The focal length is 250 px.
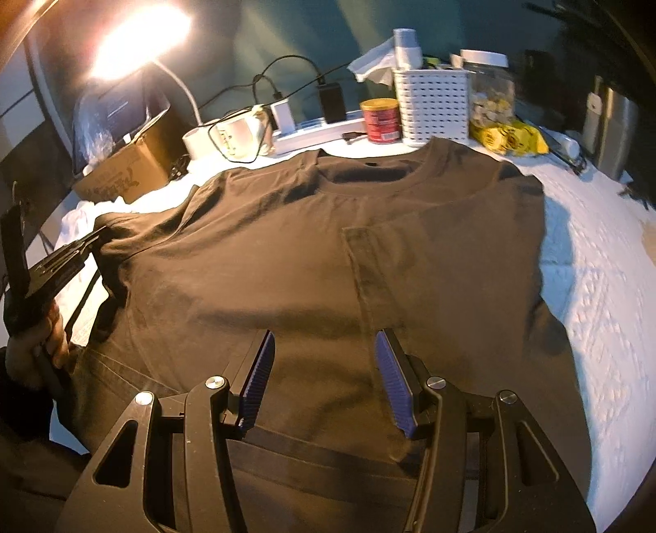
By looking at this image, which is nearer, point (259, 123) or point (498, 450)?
point (498, 450)

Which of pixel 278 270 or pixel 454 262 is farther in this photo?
pixel 278 270

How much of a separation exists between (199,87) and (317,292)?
1.618 feet

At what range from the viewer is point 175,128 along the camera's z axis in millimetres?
435

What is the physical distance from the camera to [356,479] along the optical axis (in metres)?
0.099

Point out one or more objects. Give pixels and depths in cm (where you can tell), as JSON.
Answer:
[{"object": "dark T-shirt", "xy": [328, 254], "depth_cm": 21.1}, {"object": "white cloth", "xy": [594, 287]}, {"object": "lamp", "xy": [139, 37]}]

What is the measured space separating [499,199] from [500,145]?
0.136 meters

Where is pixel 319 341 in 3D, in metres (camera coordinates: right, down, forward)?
(-0.004, 0.049, 0.163)

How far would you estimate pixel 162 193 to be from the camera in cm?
41.5

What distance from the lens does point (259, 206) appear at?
27.3 cm

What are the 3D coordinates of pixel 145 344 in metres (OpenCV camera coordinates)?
(-0.173, 0.074, 0.190)

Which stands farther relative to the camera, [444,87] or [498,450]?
[444,87]

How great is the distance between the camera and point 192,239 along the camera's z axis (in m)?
0.270

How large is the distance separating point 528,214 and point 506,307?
9.1 cm

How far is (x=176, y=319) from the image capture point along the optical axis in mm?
203

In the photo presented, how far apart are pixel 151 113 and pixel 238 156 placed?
222 mm

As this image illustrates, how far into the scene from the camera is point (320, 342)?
162mm

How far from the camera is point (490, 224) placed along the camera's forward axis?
170 mm
